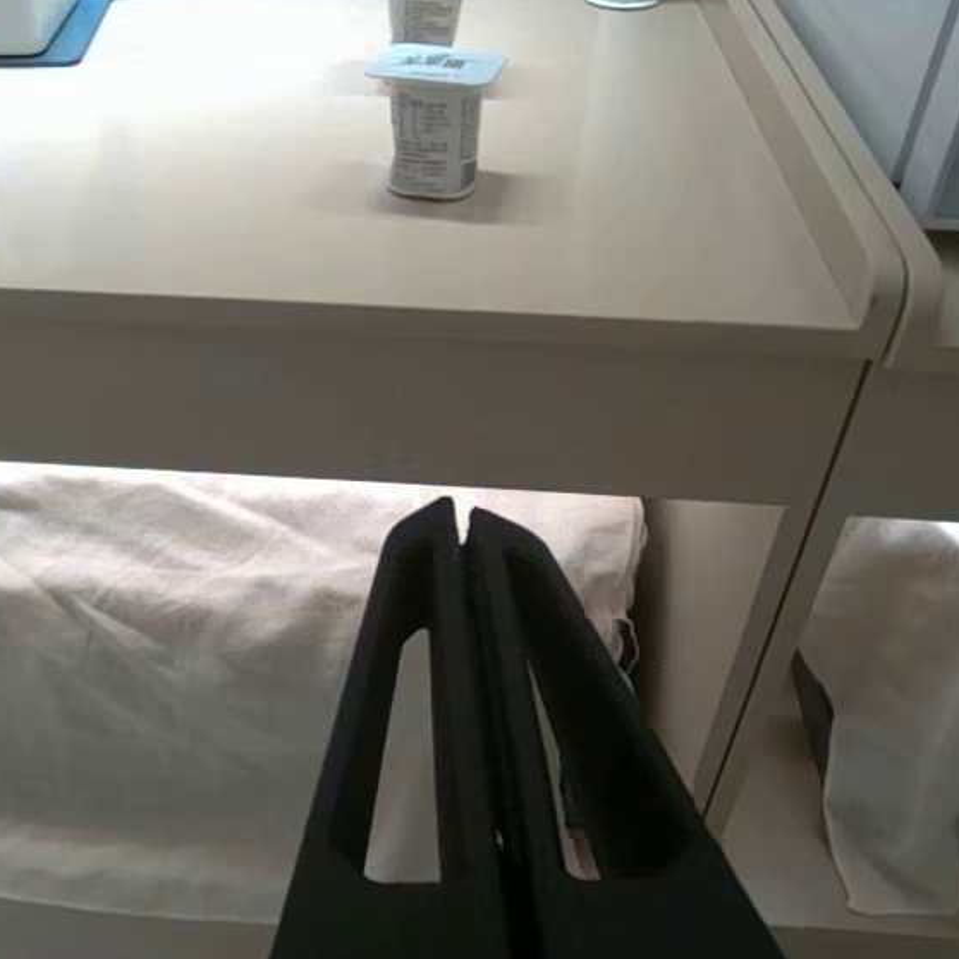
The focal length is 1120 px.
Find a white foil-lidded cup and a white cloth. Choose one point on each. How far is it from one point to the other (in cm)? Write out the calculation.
White foil-lidded cup: at (437, 76), depth ≈ 53.3 cm
White cloth: at (24, 648), depth ≈ 83.0 cm
Difference across the image ≈ 40.8 cm
Depth difference = 83.0 − 53.3 = 29.7 cm
Total distance = √(difference across the image² + depth difference²) = √(40.8² + 29.7²) = 50.5 cm
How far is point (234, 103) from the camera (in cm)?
67.0
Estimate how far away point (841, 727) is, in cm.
87.9
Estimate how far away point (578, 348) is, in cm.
49.6
